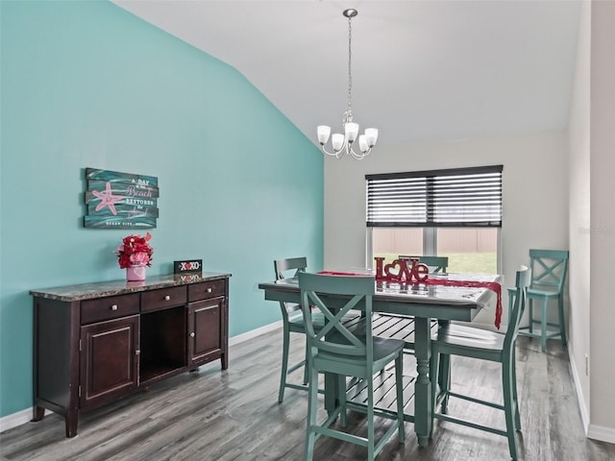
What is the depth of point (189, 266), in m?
3.771
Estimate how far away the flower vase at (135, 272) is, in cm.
318.0
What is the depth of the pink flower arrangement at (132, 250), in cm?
316.6
